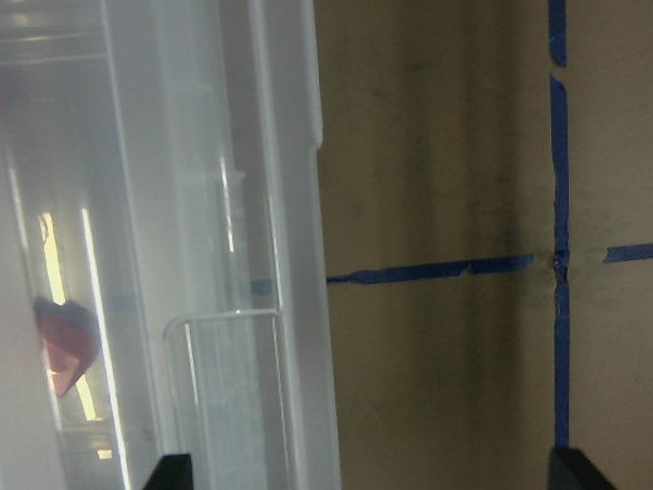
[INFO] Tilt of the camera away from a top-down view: 12°
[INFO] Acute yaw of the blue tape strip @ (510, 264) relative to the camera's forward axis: 84°
